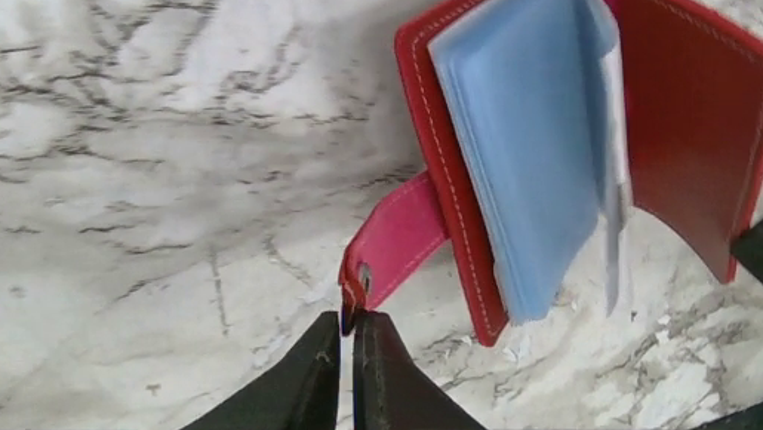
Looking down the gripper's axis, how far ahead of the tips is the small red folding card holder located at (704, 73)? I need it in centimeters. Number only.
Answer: 6.2
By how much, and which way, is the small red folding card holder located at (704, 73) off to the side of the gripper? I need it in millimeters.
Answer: right by 94
